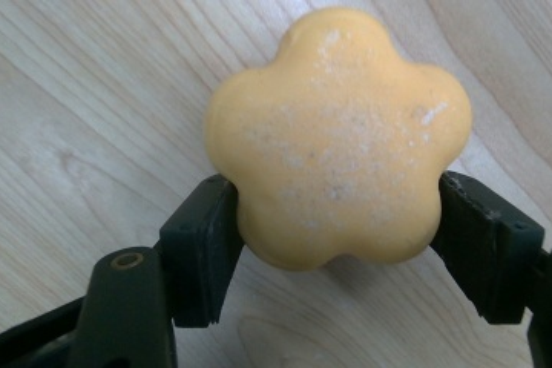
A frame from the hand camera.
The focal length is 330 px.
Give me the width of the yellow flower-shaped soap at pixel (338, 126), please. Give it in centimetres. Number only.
5.6
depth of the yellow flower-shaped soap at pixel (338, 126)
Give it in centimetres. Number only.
6.9
